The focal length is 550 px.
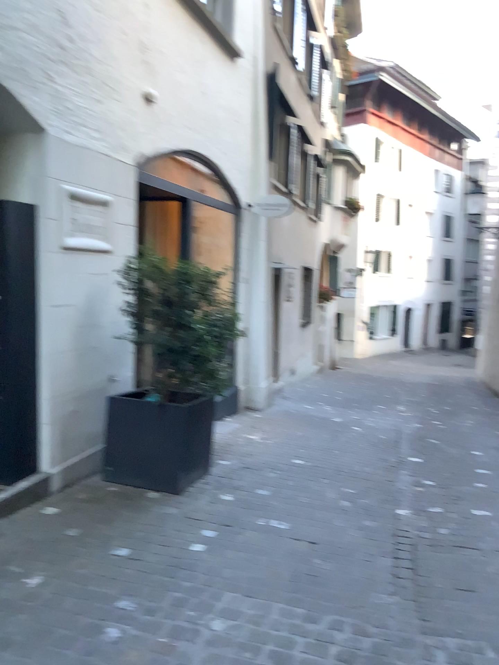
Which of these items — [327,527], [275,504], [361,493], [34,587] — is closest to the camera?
[34,587]

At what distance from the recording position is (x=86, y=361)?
3.94 m

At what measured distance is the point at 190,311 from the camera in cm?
390

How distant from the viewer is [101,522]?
317 cm

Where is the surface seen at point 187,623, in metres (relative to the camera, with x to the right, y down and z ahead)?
(-0.25, 1.21, 2.25)

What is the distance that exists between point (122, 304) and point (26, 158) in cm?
116

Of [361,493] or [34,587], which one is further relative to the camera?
[361,493]

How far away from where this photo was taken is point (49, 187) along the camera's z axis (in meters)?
3.42

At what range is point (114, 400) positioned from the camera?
3916mm

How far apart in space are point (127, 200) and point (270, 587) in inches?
113

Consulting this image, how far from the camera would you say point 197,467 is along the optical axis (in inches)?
157

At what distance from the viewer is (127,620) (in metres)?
2.23

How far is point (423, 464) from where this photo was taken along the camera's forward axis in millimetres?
4996

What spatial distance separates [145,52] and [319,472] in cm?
352

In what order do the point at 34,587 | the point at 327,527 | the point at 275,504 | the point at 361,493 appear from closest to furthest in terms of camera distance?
the point at 34,587
the point at 327,527
the point at 275,504
the point at 361,493

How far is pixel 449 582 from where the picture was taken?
2.79 metres

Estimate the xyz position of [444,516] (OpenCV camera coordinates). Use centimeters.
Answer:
(132, 130, 375)

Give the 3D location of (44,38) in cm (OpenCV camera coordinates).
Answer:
(-121, -170, 330)

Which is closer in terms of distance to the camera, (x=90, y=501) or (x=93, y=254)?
(x=90, y=501)

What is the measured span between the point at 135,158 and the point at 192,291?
115 centimetres

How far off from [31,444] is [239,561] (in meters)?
1.54

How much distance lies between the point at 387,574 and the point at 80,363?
7.90 ft

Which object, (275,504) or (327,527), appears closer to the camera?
(327,527)
